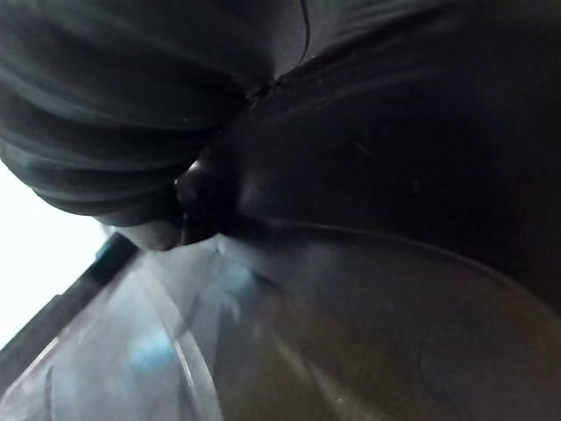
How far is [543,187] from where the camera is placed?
0.060 metres

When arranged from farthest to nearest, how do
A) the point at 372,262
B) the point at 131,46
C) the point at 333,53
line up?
the point at 372,262
the point at 333,53
the point at 131,46

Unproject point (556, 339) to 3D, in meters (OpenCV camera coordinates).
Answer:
(0.062, 0.026, 0.056)

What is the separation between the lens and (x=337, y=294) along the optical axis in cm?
8.7

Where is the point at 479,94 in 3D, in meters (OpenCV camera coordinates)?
(0.048, -0.030, 0.062)

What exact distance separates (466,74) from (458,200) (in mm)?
30

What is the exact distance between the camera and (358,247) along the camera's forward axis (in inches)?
3.70

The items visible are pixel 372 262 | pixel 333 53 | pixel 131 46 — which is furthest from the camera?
pixel 372 262

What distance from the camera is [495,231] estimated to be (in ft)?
0.219

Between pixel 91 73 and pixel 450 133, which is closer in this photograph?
pixel 91 73

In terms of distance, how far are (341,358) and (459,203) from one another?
0.053 m

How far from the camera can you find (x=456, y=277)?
2.81 inches

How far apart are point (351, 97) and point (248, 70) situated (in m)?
0.033

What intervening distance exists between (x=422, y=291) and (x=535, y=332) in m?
0.024

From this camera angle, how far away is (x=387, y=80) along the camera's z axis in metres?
0.067

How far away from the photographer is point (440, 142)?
0.223ft

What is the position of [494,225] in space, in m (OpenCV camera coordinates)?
(0.056, 0.001, 0.067)

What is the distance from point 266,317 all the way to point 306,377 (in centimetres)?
2.1

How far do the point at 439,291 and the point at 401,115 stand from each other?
0.157 ft

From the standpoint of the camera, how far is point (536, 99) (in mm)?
57

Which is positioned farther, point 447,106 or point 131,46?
point 447,106

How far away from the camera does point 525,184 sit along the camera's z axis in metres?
0.062

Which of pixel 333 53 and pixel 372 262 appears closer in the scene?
pixel 333 53
